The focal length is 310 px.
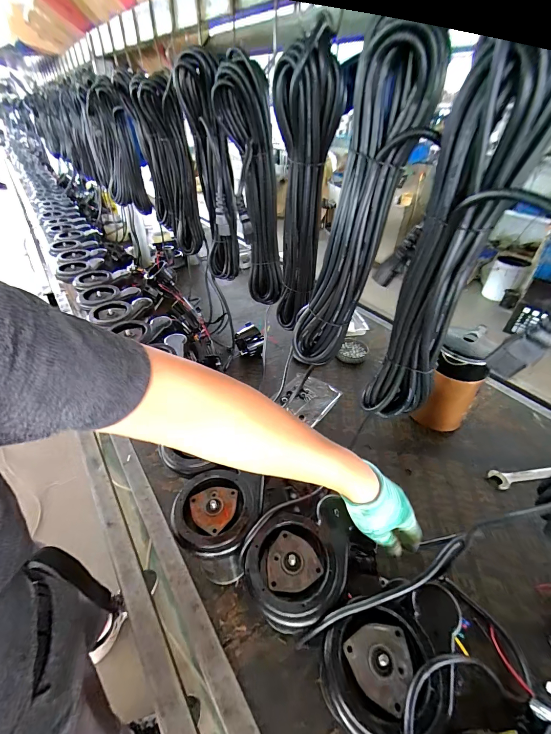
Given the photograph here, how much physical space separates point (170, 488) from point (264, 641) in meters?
0.314

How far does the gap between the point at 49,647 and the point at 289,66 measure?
26.68 inches

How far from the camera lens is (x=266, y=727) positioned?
39.9 centimetres

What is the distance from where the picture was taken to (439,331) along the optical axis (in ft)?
1.028

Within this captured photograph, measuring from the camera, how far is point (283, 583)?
37.2 centimetres

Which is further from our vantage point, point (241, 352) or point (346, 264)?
point (241, 352)

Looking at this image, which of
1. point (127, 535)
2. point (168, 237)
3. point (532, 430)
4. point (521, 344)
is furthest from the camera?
point (168, 237)

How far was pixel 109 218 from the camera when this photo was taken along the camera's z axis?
1.808 meters

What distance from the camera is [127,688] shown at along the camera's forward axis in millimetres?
909

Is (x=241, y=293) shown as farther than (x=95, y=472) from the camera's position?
Yes

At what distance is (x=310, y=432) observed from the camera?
364mm

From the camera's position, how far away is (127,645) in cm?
98.2

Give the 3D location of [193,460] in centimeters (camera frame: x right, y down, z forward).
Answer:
(-13.0, 14.9, 49.1)

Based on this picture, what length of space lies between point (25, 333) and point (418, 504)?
0.700 metres

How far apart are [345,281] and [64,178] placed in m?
2.318

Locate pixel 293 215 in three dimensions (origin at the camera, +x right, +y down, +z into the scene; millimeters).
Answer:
(25, -207, 422)

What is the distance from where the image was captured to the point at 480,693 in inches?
16.98

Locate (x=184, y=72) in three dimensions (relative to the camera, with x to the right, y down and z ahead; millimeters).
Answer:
(-137, -445, 467)

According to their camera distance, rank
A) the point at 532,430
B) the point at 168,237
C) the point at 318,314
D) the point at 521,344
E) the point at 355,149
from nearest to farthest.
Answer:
the point at 521,344 < the point at 355,149 < the point at 318,314 < the point at 532,430 < the point at 168,237

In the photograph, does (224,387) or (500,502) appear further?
(500,502)

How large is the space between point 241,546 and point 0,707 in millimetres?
242

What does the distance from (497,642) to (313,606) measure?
339 millimetres

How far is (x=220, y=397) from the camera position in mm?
330
